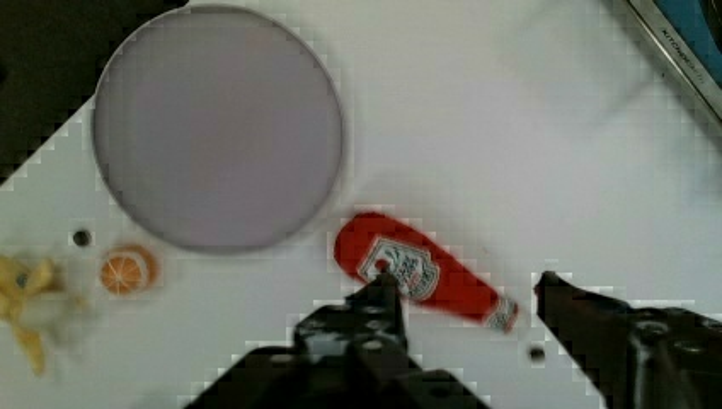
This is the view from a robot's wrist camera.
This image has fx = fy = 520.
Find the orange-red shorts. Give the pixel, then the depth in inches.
No orange-red shorts in view, so I can't say.
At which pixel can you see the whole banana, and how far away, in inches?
I can't answer that: there isn't a whole banana in the photo.
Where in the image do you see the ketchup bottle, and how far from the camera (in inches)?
(421, 273), 20 inches
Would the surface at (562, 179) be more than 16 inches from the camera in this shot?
yes
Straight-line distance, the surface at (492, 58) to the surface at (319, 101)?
The distance is about 7 inches.
